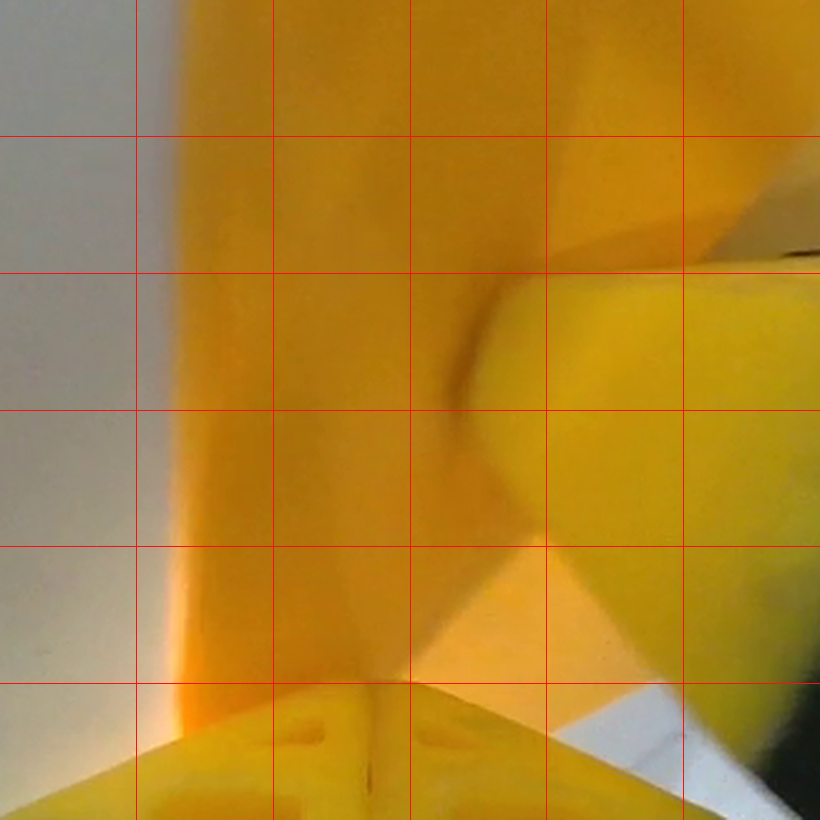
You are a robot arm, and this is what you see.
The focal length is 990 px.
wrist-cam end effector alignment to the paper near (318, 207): Left by 0.4 cm, up by 5.1 cm.
